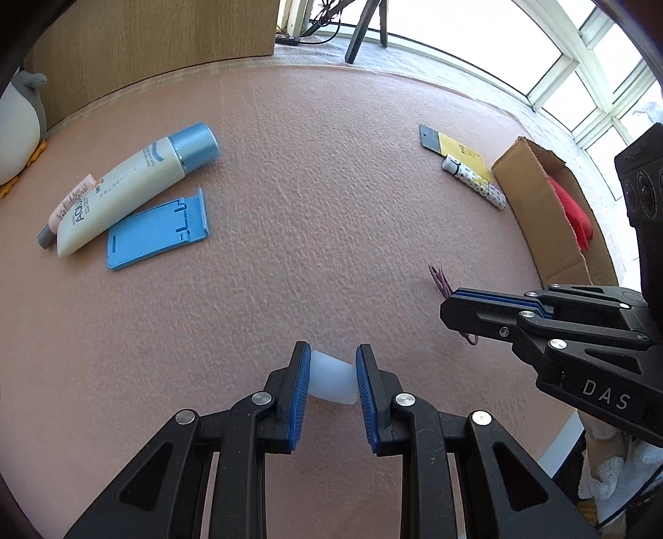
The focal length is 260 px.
depth of the blue cap @ (195, 148) (cm):
15
depth of the mat @ (323, 174) (cm):
20
depth of the blue phone stand @ (157, 234) (cm):
14
depth of the small translucent white cap @ (333, 381) (cm):
12
